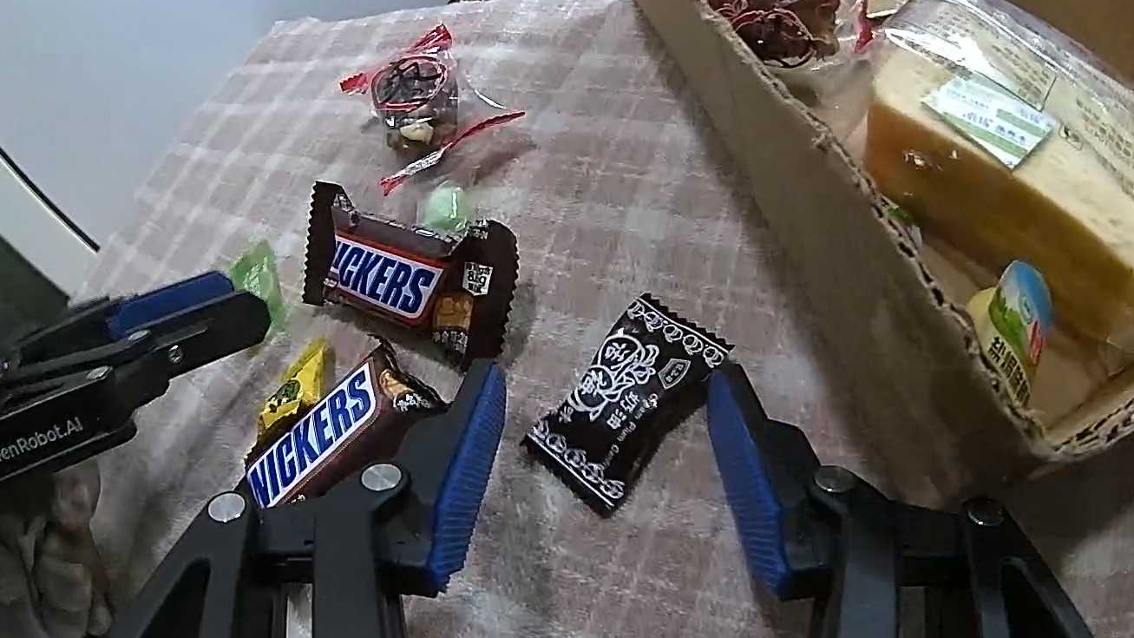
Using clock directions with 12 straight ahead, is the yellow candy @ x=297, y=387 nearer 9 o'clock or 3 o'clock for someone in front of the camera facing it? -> 3 o'clock
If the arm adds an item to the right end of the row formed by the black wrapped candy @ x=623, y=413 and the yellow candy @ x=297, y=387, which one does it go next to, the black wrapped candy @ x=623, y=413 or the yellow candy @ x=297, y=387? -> the black wrapped candy
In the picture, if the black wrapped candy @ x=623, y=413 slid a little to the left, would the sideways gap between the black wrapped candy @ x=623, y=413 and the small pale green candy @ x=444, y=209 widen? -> no
